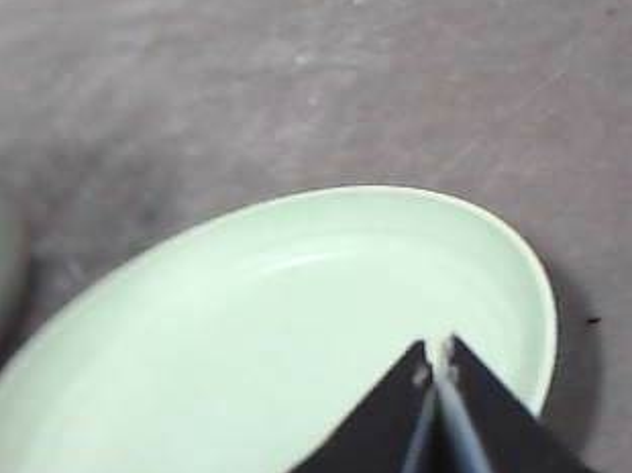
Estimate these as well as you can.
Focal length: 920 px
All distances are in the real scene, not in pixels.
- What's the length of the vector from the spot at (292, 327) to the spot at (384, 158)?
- 0.123 m
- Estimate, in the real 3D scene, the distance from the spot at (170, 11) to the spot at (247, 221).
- 0.394 m
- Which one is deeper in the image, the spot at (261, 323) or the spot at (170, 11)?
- the spot at (170, 11)
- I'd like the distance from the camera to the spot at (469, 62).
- 0.494 m
